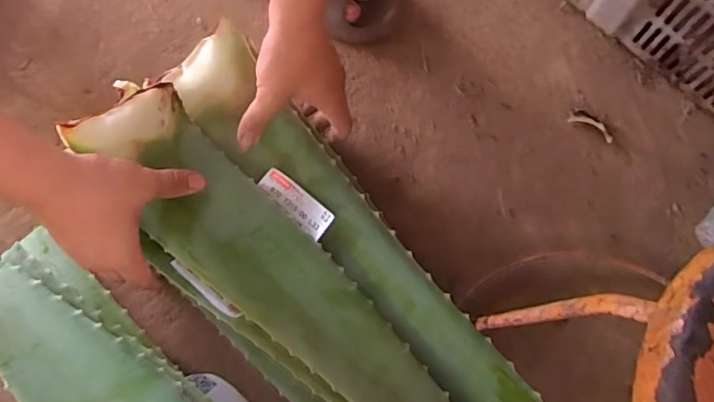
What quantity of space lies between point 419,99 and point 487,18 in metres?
0.14

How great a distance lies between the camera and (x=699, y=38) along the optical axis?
20.48 inches

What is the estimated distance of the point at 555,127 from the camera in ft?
1.88

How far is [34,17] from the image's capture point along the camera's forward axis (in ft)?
1.84

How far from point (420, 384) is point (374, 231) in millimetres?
128

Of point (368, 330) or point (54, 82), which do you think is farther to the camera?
point (54, 82)

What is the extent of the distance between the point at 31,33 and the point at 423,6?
0.45 metres

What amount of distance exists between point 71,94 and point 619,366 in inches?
23.88

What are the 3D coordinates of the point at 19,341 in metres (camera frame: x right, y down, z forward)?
(-0.258, 0.107, 0.376)

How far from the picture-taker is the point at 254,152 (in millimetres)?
465

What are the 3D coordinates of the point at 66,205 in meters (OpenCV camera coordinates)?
(-0.196, 0.003, 0.330)

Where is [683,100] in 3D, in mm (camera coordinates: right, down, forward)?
(354, -111, 593)

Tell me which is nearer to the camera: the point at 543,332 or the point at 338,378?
the point at 338,378

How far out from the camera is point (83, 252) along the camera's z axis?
36.4 cm

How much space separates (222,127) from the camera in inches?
18.21

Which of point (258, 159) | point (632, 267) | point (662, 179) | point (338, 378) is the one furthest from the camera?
point (662, 179)

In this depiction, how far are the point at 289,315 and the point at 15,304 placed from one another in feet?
0.71

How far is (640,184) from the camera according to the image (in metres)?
0.57

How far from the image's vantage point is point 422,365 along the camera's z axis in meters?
0.41

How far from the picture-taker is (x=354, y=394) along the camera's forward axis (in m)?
0.39

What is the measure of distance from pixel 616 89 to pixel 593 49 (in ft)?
0.18

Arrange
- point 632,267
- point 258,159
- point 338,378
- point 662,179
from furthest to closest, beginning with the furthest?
point 662,179, point 632,267, point 258,159, point 338,378

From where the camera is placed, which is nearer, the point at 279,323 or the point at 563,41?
the point at 279,323
